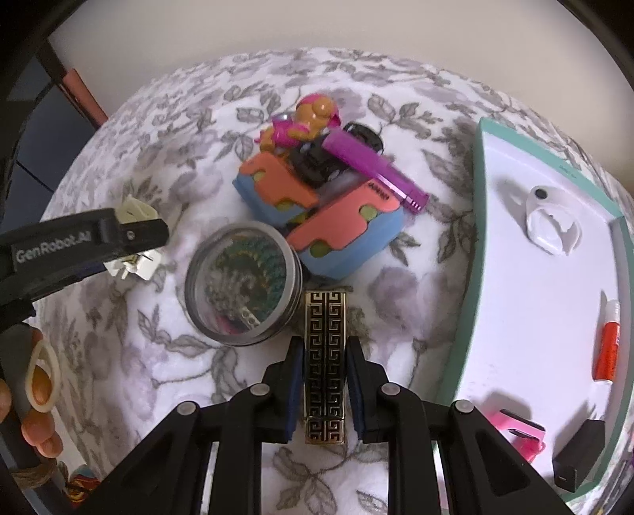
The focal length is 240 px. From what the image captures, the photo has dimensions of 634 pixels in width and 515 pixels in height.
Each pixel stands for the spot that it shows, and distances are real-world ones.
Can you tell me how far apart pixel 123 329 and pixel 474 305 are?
0.260 m

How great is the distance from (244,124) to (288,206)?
14.8cm

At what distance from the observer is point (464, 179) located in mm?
160

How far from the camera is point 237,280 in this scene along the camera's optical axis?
13.0 centimetres

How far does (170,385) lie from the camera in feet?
0.462

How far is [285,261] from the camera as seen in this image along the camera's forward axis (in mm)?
122

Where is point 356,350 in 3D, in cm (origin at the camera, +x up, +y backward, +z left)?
(-3.2, -10.6, -1.5)

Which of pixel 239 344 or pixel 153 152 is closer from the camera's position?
pixel 239 344

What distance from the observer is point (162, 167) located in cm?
21.4

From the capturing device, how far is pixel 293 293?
0.120 metres

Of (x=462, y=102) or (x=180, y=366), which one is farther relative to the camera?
(x=462, y=102)

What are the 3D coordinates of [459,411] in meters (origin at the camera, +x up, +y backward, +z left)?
(-0.044, -0.062, -0.045)

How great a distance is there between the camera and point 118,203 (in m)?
0.211

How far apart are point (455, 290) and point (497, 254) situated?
4.5 centimetres

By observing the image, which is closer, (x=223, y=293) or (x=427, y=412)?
(x=427, y=412)

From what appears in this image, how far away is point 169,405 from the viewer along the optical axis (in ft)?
0.446

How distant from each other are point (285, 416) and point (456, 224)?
0.518ft
